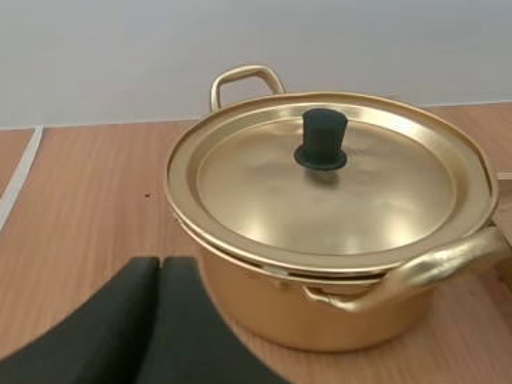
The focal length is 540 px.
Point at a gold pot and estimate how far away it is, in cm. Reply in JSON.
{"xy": [337, 231], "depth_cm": 24.4}
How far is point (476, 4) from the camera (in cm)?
45.8
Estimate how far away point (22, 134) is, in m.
0.490
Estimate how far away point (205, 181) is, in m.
0.292
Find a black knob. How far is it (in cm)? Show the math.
Location: (322, 139)
Endpoints: (319, 172), (321, 109)
Apparent size = √((321 − 319)² + (172 − 109)²) = 63 px
True size ≈ 3.3 cm
Distance from the camera = focal length × true size ÷ apparent size = 540 × 3.3 ÷ 63 = 28.3 cm
